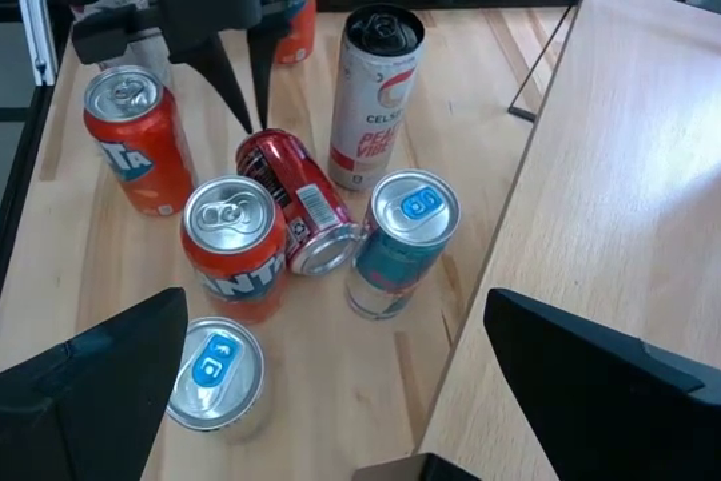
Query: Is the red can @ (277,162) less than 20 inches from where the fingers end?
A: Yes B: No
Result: A
